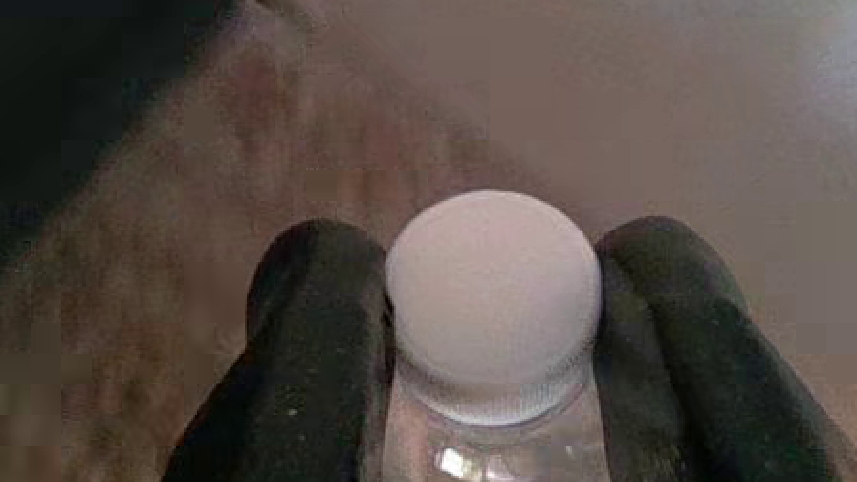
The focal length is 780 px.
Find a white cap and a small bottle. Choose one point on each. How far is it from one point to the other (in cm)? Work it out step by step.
White cap: pixel (494, 287), depth ≈ 9.1 cm
Small bottle: pixel (494, 433), depth ≈ 9.6 cm
Difference across the image ≈ 1.8 cm
Depth difference = 9.6 − 9.1 = 0.5 cm
Straight-line distance = √(difference across the image² + depth difference²) = √(1.8² + 0.5²) = 1.9 cm
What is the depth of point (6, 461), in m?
0.79
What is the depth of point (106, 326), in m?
0.80
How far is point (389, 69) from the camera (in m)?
0.81
